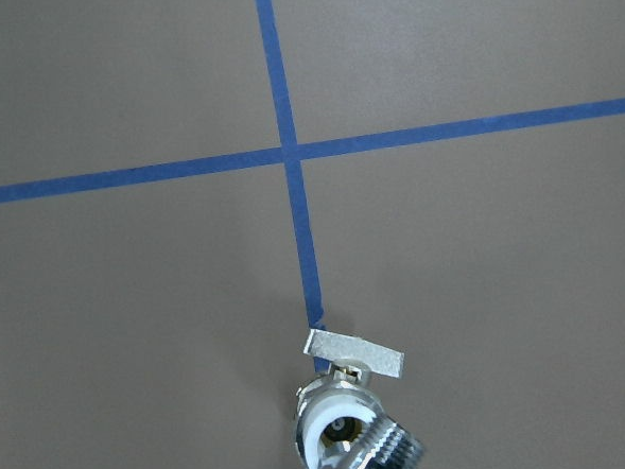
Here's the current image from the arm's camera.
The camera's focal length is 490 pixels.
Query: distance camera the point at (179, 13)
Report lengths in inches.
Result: roughly 12.1 inches
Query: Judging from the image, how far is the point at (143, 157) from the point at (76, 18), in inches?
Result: roughly 3.9 inches
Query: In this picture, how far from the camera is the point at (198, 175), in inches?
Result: roughly 11.6 inches
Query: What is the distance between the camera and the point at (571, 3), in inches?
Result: roughly 12.5 inches
